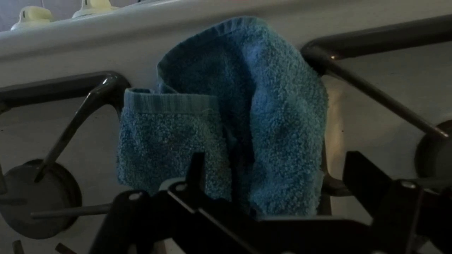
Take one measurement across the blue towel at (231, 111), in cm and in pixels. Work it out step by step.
True size ≈ 14.2 cm
Endpoints: (125, 95), (324, 126)
Size in pixels = √((324 - 125)² + (126 - 95)²) = 201 px
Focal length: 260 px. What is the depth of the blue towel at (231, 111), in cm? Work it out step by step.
Depth = focal length × true size / size in pixels = 260 × 14.2 / 201 = 18.4 cm
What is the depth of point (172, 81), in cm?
20.7
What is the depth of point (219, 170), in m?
0.19
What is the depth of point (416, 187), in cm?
11.4
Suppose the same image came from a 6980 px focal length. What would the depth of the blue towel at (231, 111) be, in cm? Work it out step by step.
Depth = focal length × true size / size in pixels = 6980 × 14.2 / 201 = 493.1 cm
